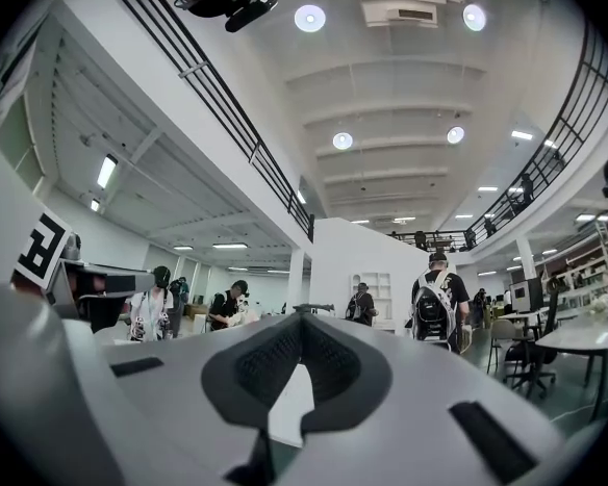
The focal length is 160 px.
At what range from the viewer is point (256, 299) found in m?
7.843

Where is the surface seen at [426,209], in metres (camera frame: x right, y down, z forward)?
(7.543, -1.987, 8.169)

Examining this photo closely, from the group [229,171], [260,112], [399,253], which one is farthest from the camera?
[399,253]

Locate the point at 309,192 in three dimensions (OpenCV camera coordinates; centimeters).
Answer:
(24.9, -217.8, 649.6)

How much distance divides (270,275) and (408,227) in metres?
9.678

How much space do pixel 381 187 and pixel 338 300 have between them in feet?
19.786

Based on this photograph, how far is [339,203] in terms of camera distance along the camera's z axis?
28.734 ft

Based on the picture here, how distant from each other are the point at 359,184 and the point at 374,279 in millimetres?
5051

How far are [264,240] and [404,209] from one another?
334.96 inches

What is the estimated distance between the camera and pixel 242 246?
4.076m

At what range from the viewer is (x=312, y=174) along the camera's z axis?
18.443ft

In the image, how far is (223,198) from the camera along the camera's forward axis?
2.626m

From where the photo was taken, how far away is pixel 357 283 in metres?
4.108

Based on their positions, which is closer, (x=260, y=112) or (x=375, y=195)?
(x=260, y=112)

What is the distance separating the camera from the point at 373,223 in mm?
9492

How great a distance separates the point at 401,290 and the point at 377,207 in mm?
6270

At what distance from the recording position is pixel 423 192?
22.630 feet

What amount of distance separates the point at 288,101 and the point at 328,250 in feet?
15.705

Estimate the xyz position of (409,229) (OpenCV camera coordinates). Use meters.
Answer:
(7.340, -0.888, 9.743)

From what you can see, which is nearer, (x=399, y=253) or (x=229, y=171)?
(x=229, y=171)

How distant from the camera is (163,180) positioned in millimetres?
2128

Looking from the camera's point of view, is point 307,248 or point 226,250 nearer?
point 307,248

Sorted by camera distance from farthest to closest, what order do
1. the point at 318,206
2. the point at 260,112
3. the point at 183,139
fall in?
the point at 318,206 > the point at 260,112 > the point at 183,139
